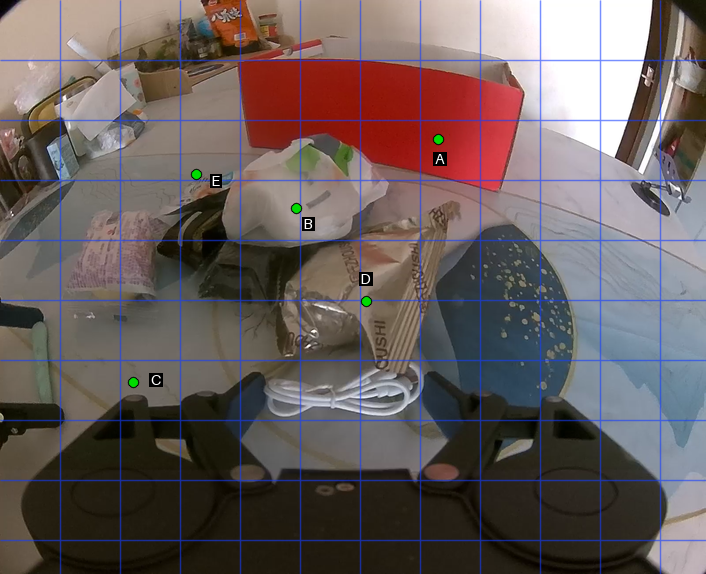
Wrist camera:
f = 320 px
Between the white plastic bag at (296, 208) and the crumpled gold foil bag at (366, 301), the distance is 6.3 cm.
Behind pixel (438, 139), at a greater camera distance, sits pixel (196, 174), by 4.6 cm.
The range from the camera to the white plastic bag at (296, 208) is 16.2 cm.
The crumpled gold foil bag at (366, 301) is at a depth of 13.8 cm.
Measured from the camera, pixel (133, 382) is 15.1 cm away.
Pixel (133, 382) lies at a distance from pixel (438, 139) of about 28.5 cm.
